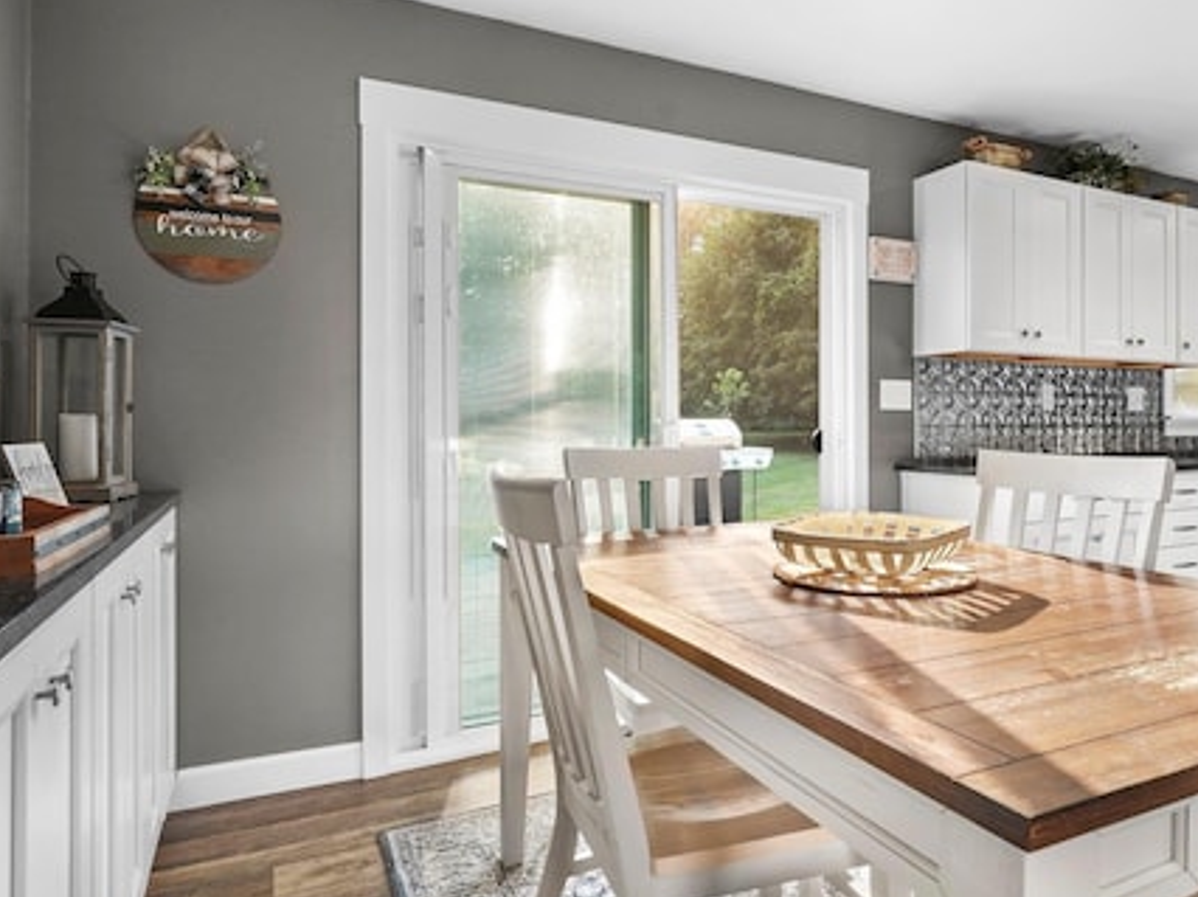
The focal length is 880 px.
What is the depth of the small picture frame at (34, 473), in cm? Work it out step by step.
Edges: (1, 446), (68, 504)
Actual size ≈ 16.5 cm
Size in the image = √((68 - 1)² + (504 - 446)²) = 89 px
Depth = focal length · actual size / size in the image = 880 · 16.5 / 89 = 163.1 cm
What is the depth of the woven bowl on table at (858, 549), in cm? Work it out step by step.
Edges: (771, 530), (965, 541)
Actual size ≈ 34.2 cm
Size in the image = √((965 - 771)² + (541 - 530)²) = 194 px
Depth = focal length · actual size / size in the image = 880 · 34.2 / 194 = 155.1 cm
